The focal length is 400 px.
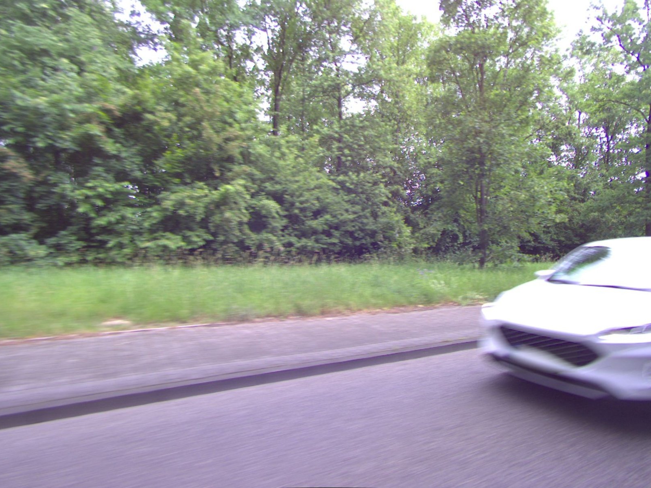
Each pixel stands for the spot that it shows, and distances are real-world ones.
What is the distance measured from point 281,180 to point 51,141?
7.76 m

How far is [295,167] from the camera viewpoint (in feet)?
59.9

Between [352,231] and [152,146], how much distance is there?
923cm

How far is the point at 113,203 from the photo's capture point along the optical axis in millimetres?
15965

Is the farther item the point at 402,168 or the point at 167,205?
the point at 402,168

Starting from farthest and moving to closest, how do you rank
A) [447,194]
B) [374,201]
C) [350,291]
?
[374,201] > [447,194] > [350,291]

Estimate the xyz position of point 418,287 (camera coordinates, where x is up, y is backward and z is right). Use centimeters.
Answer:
(-106, -1013, 238)

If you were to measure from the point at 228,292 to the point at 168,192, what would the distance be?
20.1 ft

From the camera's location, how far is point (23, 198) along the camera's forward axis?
12466 millimetres

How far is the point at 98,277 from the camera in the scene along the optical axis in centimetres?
969

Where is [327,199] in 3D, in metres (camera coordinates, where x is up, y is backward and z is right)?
(1.92, -17.79, 0.11)

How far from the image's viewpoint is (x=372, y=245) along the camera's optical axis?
67.7 feet

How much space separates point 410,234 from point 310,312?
15.0 m

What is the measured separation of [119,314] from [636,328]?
7931mm

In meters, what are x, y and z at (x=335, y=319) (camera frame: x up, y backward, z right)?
(-1.37, -7.51, 0.19)

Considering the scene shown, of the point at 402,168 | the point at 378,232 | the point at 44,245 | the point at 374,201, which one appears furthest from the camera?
the point at 402,168

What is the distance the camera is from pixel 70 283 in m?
9.39

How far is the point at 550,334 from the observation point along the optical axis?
15.0ft

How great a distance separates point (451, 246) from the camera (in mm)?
24163

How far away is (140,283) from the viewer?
8.95 metres

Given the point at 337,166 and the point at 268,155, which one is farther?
the point at 337,166

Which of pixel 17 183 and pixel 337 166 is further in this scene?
pixel 337 166

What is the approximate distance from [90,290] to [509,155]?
558 inches
